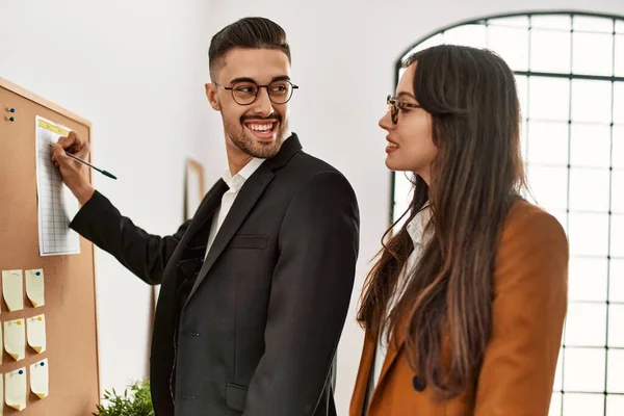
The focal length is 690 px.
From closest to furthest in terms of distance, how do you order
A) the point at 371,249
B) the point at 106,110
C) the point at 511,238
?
the point at 511,238 → the point at 106,110 → the point at 371,249

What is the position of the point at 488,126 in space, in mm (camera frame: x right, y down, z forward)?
(355, -164, 1388)

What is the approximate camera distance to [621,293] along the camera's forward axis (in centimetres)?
555

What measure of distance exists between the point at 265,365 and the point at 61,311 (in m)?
0.67

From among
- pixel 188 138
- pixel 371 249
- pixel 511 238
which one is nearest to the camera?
pixel 511 238

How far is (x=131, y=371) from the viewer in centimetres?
293

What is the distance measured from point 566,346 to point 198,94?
3.56 m

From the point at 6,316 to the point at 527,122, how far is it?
475cm

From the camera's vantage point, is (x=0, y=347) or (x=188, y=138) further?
(x=188, y=138)

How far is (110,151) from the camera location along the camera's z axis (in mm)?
2516

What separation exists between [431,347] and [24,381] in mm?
964

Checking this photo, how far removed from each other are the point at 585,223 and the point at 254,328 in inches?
177

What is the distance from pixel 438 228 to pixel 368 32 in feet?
12.6

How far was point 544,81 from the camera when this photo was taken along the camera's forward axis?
552cm

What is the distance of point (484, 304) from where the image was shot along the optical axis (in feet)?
4.29

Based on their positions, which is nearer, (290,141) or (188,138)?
(290,141)

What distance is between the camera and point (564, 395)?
5.50 meters

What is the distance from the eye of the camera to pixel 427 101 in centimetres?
143

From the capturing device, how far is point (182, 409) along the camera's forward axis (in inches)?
67.1

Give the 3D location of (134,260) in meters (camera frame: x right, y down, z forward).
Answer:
(-0.56, 0.17, 2.17)

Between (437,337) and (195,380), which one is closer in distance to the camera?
(437,337)

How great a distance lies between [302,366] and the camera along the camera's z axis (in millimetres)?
1558

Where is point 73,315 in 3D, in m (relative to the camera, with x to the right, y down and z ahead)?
(-0.69, 0.31, 1.98)
